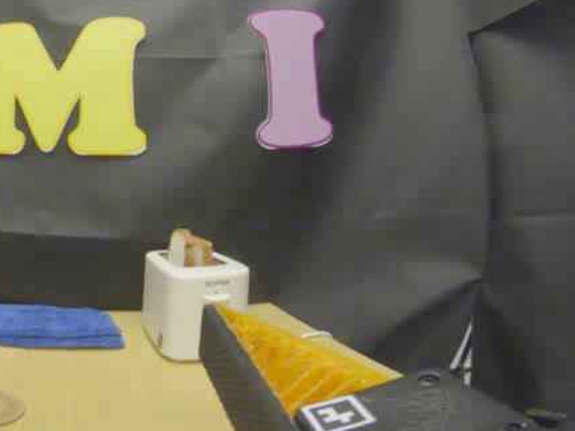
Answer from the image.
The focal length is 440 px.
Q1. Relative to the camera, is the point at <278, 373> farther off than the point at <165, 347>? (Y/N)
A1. N

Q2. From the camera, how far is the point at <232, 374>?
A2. Its depth is about 12.2 centimeters.

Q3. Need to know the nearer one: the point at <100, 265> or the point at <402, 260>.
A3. The point at <100, 265>, I think.

